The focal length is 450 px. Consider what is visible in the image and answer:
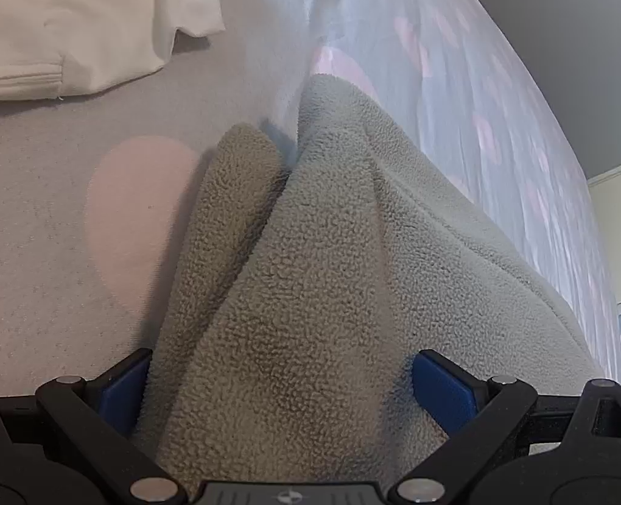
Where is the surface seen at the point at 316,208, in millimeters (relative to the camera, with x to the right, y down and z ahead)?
(2, -14, 147)

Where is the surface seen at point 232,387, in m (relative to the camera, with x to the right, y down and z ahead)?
(-0.020, 0.035, 0.115)

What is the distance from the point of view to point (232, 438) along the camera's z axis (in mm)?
109

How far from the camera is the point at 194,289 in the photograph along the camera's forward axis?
13.5 centimetres

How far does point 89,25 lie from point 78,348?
0.124 metres

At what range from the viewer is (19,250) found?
0.117 meters

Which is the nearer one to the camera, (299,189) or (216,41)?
(299,189)

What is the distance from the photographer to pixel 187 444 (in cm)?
10.5

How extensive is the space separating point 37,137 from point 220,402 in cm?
10.4

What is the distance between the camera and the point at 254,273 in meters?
0.131

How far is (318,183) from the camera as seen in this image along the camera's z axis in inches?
6.03

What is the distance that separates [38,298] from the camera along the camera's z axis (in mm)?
117

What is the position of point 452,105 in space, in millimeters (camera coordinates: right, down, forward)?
(140, -143, 418)

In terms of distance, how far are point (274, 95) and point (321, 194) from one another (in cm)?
9.8

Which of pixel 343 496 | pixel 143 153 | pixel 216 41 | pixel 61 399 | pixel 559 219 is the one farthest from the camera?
pixel 559 219

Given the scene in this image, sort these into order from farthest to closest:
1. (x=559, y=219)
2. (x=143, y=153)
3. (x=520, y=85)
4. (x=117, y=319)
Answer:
(x=520, y=85)
(x=559, y=219)
(x=143, y=153)
(x=117, y=319)

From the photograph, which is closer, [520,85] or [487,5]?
[520,85]

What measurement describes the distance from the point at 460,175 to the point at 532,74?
1809mm

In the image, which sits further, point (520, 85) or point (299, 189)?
point (520, 85)

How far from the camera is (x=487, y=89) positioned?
1.850ft

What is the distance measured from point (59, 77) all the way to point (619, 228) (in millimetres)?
2438

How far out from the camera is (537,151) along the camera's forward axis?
0.676m

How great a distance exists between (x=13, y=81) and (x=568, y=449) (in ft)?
0.569
